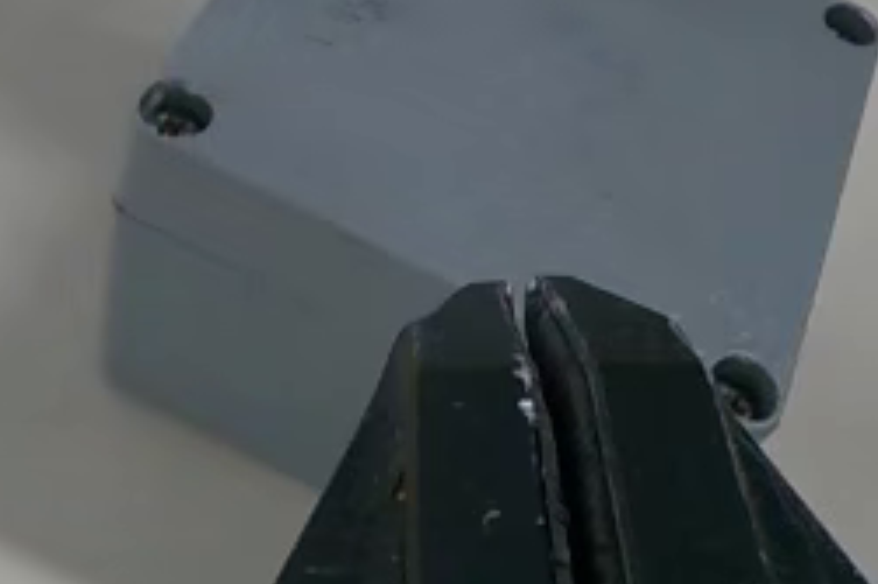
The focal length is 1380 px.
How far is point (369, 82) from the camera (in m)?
0.142
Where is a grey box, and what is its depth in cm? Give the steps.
Pixel: (477, 64)
Edges: (176, 49), (794, 346)
Apparent size = √((794 - 176)² + (346 - 49)²) = 686 px
Physical size ≈ 6.8 cm
Depth = focal length · physical size / apparent size = 1380 · 6.8 / 686 = 13.7 cm
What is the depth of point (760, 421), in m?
0.123
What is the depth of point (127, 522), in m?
0.158
